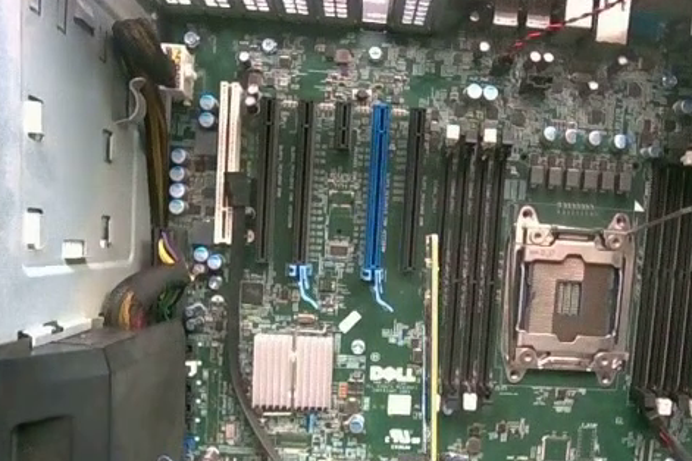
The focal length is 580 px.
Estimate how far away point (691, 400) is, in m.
0.337
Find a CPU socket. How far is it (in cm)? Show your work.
Position in the image: (569, 275)
Edge pixels: (563, 369), (573, 227)
Size in pixels = √((573 - 563)² + (369 - 227)²) = 142 px
Real size ≈ 8.3 cm
Depth = focal length × real size / size in pixels = 580 × 8.3 / 142 = 33.9 cm
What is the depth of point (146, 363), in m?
0.249
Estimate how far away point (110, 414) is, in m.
0.216
